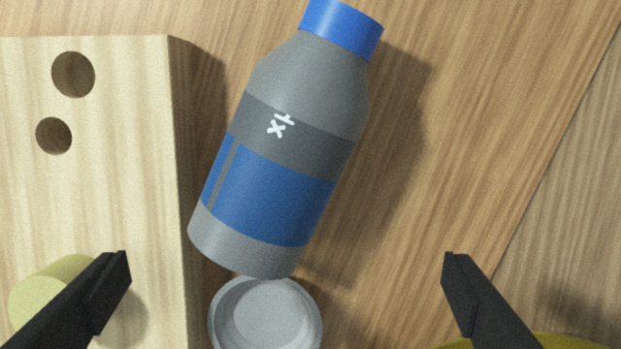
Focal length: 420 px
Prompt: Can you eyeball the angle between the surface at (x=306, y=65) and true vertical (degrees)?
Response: about 59 deg

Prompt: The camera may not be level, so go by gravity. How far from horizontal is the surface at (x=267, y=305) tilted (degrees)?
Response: about 0 deg

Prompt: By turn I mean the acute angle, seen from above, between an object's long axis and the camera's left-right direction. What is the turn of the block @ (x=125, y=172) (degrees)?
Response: about 90 deg

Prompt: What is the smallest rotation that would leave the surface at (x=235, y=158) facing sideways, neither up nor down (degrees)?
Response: about 54 deg

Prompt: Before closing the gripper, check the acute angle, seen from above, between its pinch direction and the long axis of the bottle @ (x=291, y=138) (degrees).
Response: about 65 deg

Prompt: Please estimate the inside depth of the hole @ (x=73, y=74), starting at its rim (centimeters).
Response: about 1.5 cm

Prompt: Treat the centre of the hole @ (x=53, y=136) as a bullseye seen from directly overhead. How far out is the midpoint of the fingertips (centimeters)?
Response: about 11.0 cm

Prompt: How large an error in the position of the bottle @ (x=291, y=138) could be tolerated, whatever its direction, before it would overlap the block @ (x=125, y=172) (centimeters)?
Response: about 0.5 cm

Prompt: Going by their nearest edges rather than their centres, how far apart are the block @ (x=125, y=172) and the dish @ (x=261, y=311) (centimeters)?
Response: about 0.5 cm

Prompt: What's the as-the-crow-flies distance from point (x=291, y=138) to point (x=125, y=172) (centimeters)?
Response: about 8.0 cm

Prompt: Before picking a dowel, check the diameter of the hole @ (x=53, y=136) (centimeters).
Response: about 1.6 cm

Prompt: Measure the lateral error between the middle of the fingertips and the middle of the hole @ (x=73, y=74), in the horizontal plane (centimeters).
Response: about 11.1 cm

